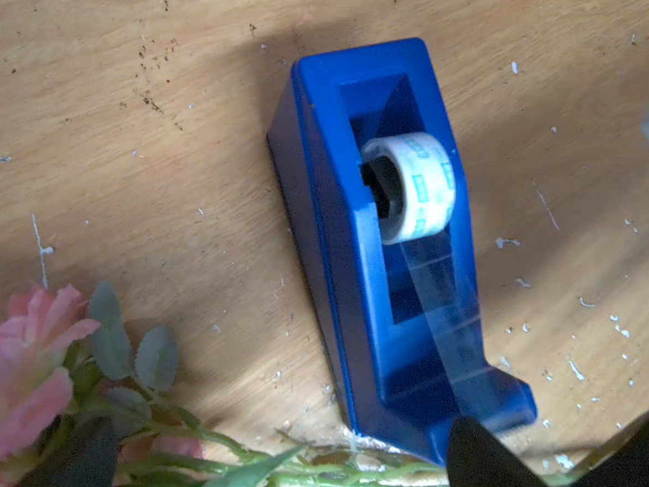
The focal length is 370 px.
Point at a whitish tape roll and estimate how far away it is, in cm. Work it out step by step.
Location: (410, 162)
Endpoints: (400, 135), (424, 236)
Span in pixels = √((424 − 400)² + (236 − 135)²) = 104 px
Real span ≈ 3.4 cm
Distance = focal length × real span / span in pixels = 370 × 3.4 / 104 = 12.1 cm
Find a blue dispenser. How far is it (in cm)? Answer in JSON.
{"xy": [395, 297], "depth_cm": 14.2}
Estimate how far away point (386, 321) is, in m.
0.137
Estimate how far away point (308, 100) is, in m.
0.136
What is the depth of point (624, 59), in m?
0.266
